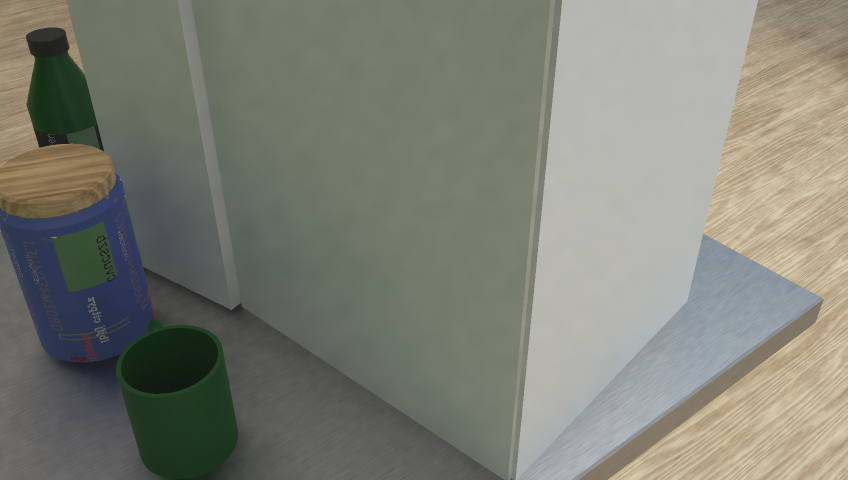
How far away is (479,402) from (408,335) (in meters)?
0.06

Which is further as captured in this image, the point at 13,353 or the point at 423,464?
the point at 13,353

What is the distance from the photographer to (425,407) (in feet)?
1.87

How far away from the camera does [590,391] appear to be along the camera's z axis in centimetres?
59.2

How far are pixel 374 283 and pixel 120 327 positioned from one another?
212 mm

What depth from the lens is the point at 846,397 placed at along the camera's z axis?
4.808 ft

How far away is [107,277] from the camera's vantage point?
598mm

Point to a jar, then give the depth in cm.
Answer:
[74, 251], 57.2 cm

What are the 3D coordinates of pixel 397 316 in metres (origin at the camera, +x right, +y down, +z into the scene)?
(-0.017, 0.049, 0.545)

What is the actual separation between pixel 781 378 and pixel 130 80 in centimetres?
128.9

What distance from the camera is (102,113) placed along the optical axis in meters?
0.64

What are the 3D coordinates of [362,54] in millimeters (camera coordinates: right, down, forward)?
(-33, -100, 455)

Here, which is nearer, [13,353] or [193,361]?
[193,361]

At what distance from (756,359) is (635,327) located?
121 millimetres

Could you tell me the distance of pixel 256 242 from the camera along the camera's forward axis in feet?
2.05

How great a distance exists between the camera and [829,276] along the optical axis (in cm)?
174.3

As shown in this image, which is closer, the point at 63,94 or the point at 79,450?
the point at 79,450

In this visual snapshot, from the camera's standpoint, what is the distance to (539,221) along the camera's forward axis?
1.404ft
